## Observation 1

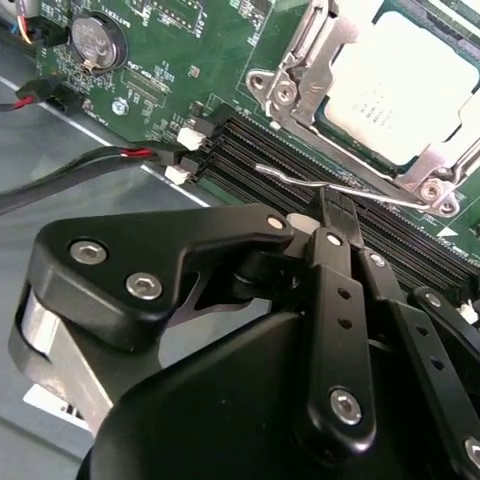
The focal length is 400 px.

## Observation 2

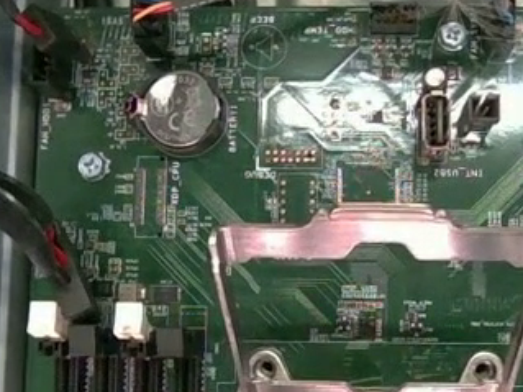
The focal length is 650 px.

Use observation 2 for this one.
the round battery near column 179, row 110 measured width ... 0.02 metres
